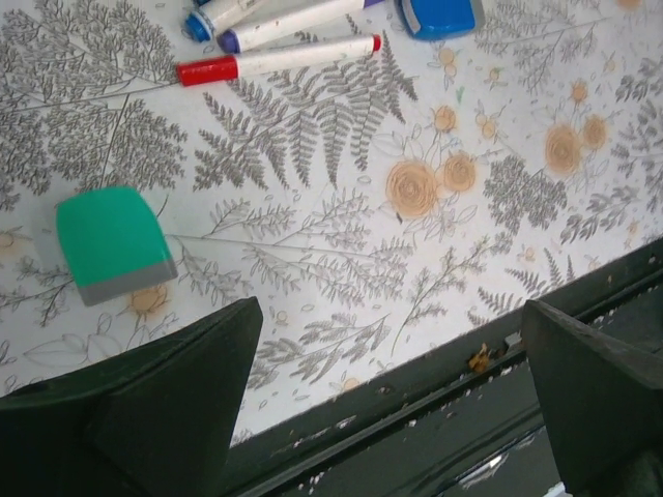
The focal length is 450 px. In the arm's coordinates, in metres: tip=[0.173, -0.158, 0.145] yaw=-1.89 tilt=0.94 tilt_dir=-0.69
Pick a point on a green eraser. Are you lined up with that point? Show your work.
Green eraser: at (114, 247)
Going straight down, the gripper lands at: (290, 278)
Error right in the image ≈ -0.090 m
Error up in the image ≈ 0.020 m
Image right, in the arm's axes = (cos(yaw), sin(yaw)) = (cos(-1.89), sin(-1.89)) = (-0.314, -0.949)
Image up, in the arm's axes = (-sin(yaw), cos(yaw)) = (0.949, -0.314)
Move = error right · image right + error up · image up = -0.090 · (-0.314, -0.949) + 0.020 · (0.949, -0.314) = (0.047, 0.079) m
New position = tip + move = (0.173, -0.158) + (0.047, 0.079) = (0.220, -0.079) m
Distance to move = √(0.047² + 0.079²) = 0.092 m
Lined up (within 0.02 m)? 0.092 ≥ 0.02, so no
